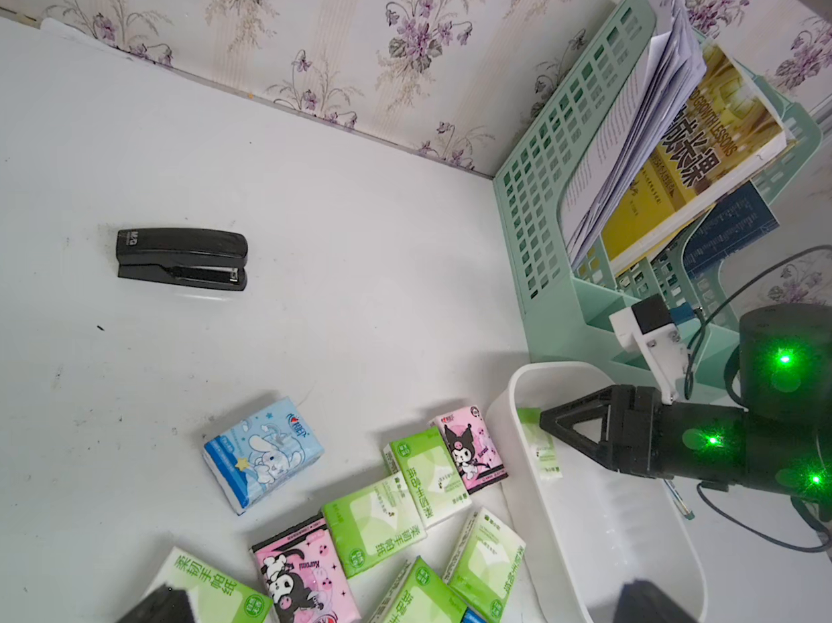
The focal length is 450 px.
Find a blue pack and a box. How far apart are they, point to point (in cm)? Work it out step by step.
Blue pack: pixel (269, 445), depth ~ 35.0 cm
Box: pixel (372, 518), depth ~ 35.2 cm
Offset in the image plane ~ 9.6 cm
Depth offset = 35.2 - 35.0 = 0.2 cm
Total distance = sqrt(offset in the image plane**2 + depth offset**2) = sqrt(9.6**2 + 0.2**2) = 9.6 cm
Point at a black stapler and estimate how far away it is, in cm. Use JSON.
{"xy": [175, 256], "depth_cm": 37.9}
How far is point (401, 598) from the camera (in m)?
0.33
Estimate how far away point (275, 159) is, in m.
0.53
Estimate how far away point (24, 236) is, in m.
0.37
